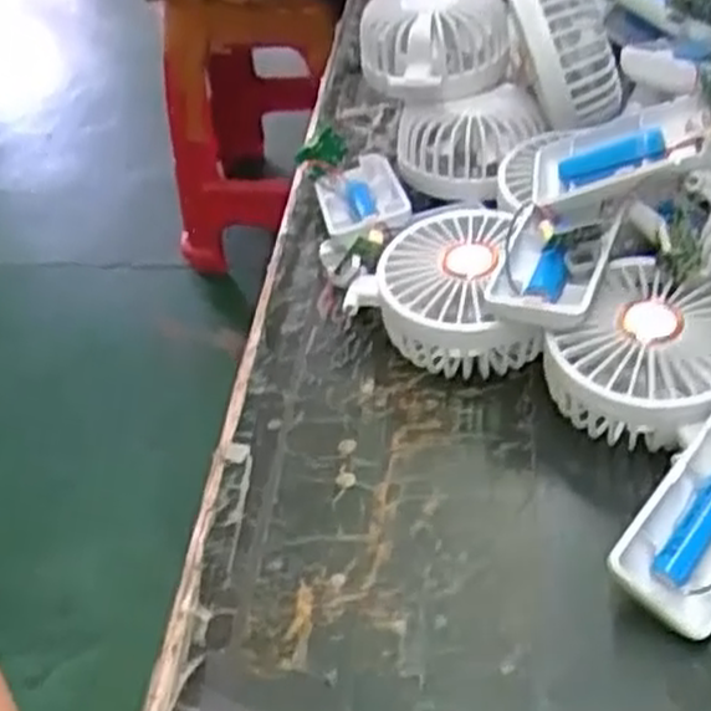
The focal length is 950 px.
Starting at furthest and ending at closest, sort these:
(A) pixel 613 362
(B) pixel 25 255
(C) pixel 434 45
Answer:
1. (B) pixel 25 255
2. (C) pixel 434 45
3. (A) pixel 613 362

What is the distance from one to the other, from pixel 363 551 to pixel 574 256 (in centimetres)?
15.8

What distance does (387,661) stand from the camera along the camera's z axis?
355mm

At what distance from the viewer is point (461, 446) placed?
428mm

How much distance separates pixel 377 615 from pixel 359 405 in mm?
114

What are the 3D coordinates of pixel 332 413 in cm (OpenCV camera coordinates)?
(-1.1, 2.7, 45.3)

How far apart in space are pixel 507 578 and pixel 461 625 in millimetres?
27

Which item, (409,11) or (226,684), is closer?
(226,684)

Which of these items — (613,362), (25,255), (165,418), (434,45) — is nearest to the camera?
(613,362)

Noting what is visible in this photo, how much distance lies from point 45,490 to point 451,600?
1.439 meters

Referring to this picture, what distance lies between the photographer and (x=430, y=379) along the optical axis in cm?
45.8

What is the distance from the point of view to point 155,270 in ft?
6.041

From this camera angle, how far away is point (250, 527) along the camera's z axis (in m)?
0.410

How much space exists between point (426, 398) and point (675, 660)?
164 millimetres

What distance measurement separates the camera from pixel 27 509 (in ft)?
5.497

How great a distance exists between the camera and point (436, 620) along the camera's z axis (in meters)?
0.364

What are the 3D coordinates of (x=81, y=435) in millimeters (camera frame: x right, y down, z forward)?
(-492, 144, 1727)

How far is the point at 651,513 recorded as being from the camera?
0.353 metres

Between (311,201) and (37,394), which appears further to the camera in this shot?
(37,394)

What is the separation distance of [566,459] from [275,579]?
0.445ft

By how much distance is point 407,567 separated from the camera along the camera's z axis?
1.257ft

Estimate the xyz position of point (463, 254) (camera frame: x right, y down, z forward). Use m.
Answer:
(0.052, -0.048, 0.455)

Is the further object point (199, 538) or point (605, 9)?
point (605, 9)
